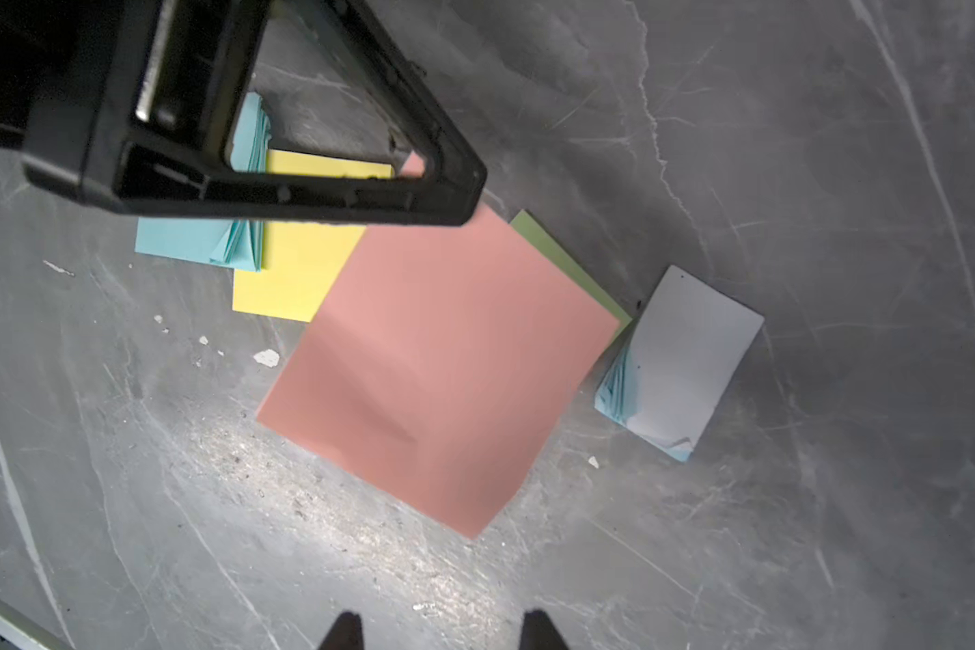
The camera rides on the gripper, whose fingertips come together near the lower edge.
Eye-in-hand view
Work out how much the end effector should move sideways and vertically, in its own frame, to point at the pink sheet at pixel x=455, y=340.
6 millimetres right / 41 millimetres up
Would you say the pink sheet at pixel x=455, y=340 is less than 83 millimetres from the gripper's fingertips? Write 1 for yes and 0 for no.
1
